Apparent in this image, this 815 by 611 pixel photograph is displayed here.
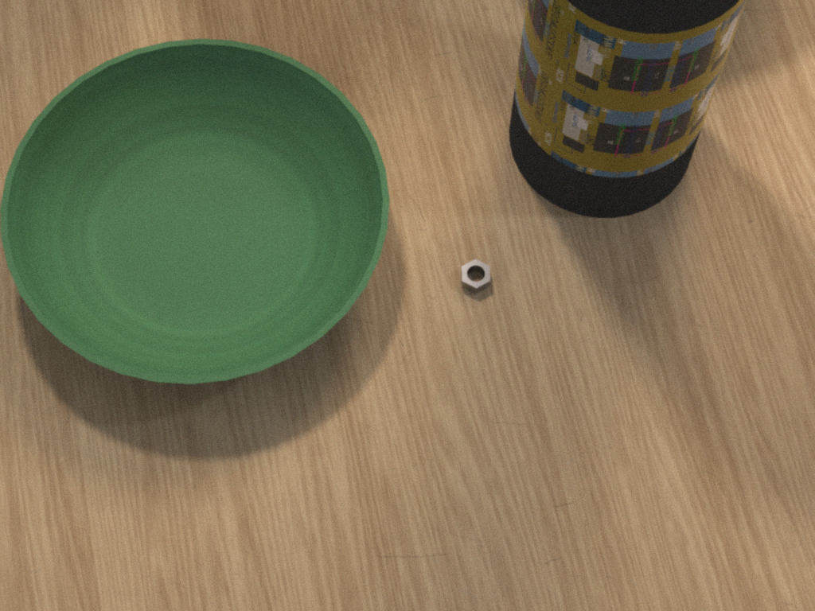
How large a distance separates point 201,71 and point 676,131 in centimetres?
22.4

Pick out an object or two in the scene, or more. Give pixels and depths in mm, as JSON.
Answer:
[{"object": "bowl", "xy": [194, 211], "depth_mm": 765}]

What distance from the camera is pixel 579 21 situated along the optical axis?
640mm

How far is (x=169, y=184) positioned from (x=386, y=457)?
0.167m

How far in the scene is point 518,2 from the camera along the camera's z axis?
2.688 feet

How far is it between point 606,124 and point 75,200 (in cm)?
24.7

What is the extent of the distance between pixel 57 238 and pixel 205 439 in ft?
0.380

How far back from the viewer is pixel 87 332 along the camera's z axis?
72.1cm

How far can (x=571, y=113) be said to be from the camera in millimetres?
697

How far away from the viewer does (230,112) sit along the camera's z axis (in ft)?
2.551

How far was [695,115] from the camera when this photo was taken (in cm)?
70.9

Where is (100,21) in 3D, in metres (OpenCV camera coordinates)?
(-0.151, -0.140, 0.811)

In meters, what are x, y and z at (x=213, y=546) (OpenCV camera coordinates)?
(-0.083, 0.103, 0.705)

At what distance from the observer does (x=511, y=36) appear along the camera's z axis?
2.662ft

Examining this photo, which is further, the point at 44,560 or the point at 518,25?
the point at 518,25

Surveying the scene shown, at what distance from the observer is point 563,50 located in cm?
66.4

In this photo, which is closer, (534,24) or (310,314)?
(534,24)

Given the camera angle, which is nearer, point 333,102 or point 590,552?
point 590,552
